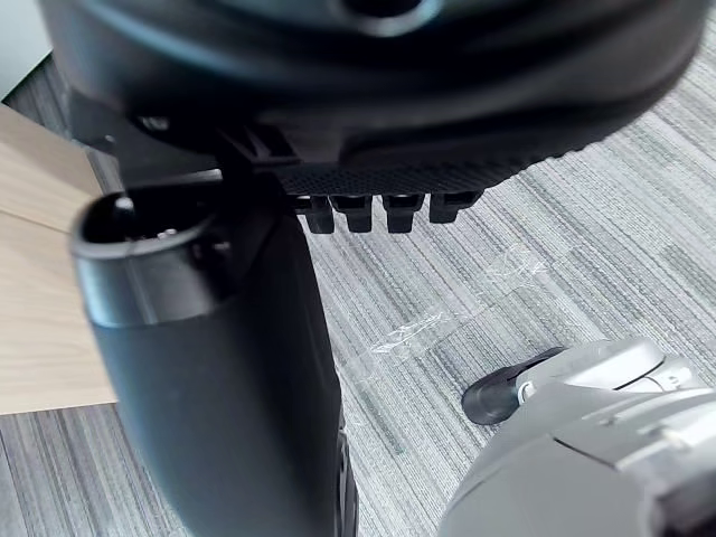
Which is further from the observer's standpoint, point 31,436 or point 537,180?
point 31,436

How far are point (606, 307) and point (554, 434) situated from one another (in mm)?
450

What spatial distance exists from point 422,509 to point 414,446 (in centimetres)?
9.4

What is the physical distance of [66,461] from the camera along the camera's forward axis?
2.428 feet

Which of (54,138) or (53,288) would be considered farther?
(54,138)

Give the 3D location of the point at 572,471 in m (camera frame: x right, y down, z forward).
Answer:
(0.089, 0.085, 0.143)

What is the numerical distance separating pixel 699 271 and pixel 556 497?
57.0 centimetres

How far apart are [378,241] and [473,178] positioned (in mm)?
584

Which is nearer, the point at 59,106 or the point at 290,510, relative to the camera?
the point at 290,510

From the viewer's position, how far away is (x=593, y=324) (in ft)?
1.72

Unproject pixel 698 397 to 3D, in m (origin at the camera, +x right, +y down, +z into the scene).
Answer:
(0.161, 0.061, 0.159)

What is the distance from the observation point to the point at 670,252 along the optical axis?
516mm

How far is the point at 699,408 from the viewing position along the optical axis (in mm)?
147

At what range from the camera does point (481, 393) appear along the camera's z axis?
1.637 ft

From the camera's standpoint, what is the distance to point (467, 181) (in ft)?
0.23

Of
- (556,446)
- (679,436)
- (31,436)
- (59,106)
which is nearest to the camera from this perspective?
(679,436)

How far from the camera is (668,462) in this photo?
0.13 m

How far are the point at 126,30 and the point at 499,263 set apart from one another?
0.60 meters

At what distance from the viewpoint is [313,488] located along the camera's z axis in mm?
66

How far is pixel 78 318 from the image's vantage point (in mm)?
533

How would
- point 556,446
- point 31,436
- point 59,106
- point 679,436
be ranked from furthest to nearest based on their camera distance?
1. point 59,106
2. point 31,436
3. point 556,446
4. point 679,436

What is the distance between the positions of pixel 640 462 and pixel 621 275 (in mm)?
501

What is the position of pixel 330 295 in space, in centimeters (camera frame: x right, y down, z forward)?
(-6.6, 4.7, 65.5)
